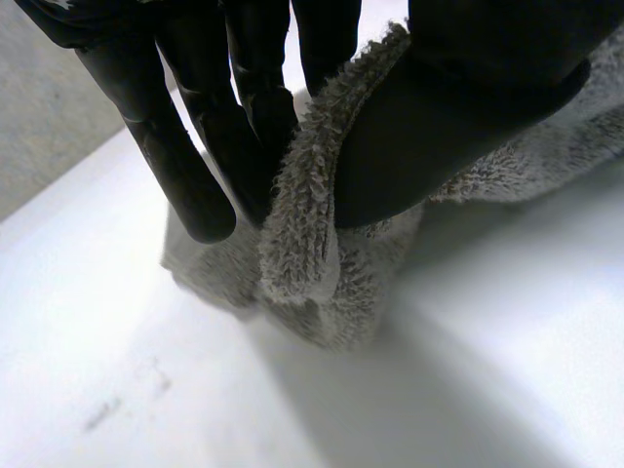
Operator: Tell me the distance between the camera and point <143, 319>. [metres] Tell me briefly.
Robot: The image puts point <143, 319> at a depth of 0.293 meters.
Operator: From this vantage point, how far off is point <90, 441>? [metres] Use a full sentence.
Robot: The estimated depth of point <90, 441> from the camera is 0.234 meters.
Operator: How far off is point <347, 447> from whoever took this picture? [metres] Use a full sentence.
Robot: From the look of it, point <347, 447> is 0.171 meters from the camera.
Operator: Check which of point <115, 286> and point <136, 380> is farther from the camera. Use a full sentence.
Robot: Measured from the camera, the farther of point <115, 286> and point <136, 380> is point <115, 286>.
